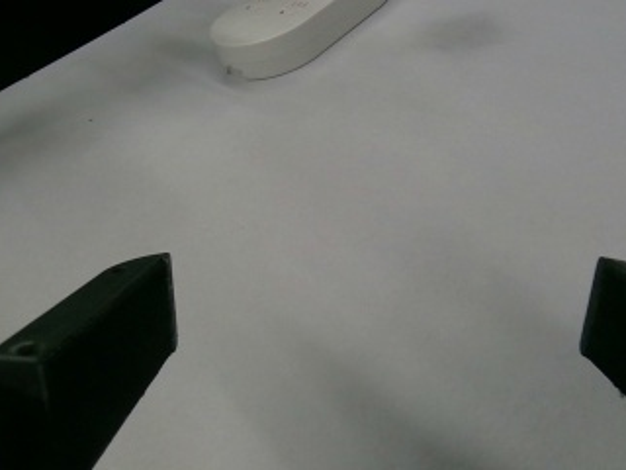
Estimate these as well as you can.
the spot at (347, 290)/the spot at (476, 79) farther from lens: spot at (476, 79)
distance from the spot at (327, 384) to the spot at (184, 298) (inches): 3.6
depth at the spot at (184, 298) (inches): 8.7
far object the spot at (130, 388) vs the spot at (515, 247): spot at (515, 247)
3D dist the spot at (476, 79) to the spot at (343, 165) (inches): 3.9
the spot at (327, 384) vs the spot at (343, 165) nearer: spot at (327, 384)
